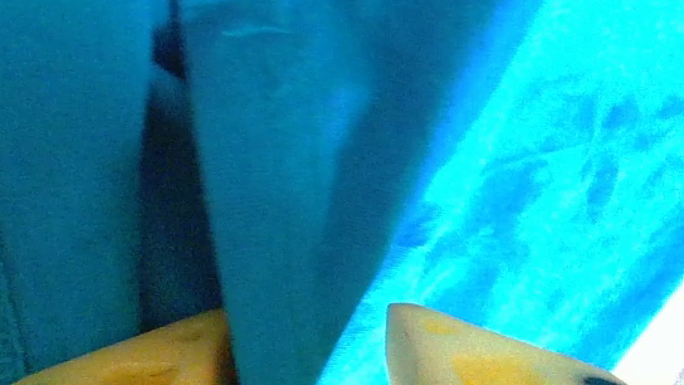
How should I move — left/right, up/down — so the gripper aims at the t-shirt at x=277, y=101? Left: 0.7 cm; up: 4.1 cm.
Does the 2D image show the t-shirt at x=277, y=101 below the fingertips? No.
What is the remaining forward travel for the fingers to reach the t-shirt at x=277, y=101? 1.6 cm.
